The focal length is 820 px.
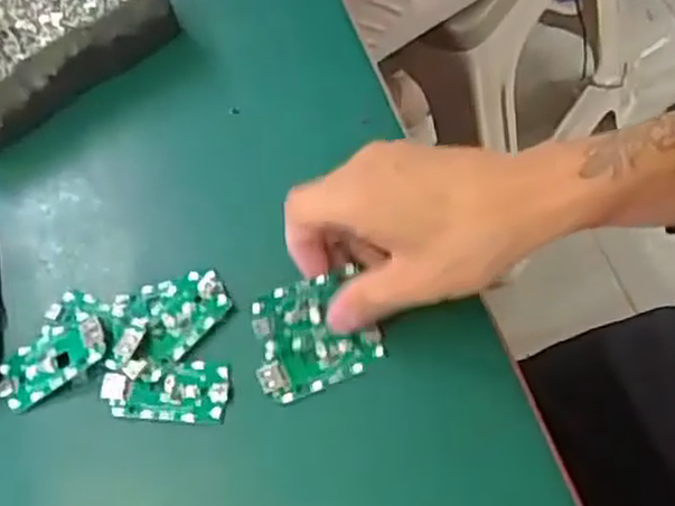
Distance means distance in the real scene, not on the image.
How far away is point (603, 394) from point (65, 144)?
38.7 centimetres

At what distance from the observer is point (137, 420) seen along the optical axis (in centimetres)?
41.5

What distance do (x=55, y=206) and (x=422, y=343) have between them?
233 millimetres

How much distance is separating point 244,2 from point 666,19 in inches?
39.50

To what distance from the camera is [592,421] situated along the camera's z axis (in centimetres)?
54.2

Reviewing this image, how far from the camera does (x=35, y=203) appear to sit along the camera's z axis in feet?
1.621

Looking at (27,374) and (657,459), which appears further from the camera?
(657,459)

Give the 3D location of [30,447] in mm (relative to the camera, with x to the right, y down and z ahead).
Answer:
(-154, 98, 418)

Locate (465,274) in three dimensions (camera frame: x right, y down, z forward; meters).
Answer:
(0.058, 0.010, 0.372)

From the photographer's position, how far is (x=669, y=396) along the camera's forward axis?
1.762 ft

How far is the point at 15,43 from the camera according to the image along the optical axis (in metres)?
0.547

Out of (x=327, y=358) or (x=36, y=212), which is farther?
(x=36, y=212)

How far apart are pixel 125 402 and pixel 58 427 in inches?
1.40

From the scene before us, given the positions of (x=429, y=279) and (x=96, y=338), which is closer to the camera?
(x=429, y=279)

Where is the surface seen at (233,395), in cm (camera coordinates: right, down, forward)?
(-5.3, 7.2, 41.8)

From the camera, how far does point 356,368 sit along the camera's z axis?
16.21 inches

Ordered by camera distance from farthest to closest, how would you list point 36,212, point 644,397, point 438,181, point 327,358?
point 644,397
point 36,212
point 327,358
point 438,181

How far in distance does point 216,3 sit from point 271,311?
25.3cm

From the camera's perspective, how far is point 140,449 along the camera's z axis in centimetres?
41.0

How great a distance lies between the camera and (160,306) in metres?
0.441

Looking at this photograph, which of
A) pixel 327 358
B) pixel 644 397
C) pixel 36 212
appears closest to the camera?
pixel 327 358

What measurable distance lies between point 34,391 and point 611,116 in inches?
39.20

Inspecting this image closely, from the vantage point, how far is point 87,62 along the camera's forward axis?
515 mm
